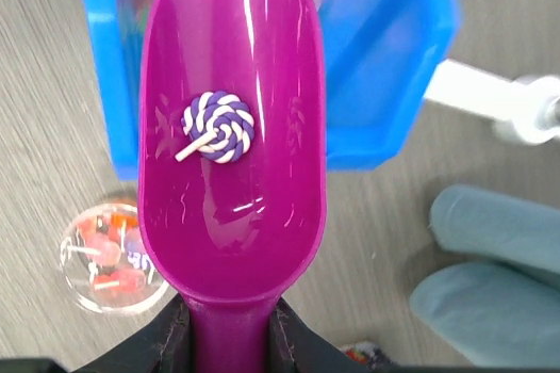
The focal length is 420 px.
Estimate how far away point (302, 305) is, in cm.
40.8
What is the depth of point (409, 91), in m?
0.198
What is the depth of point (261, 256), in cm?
13.0
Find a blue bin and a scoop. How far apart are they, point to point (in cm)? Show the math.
Blue bin: pixel (385, 42), depth ~ 20.6 cm
Scoop: pixel (232, 229), depth ~ 13.8 cm
Gap in the image plane ~ 12.3 cm
Depth gap = 20.6 - 13.8 = 6.8 cm
Distance = sqrt(gap in the image plane**2 + depth gap**2) = sqrt(12.3**2 + 6.8**2) = 14.1 cm
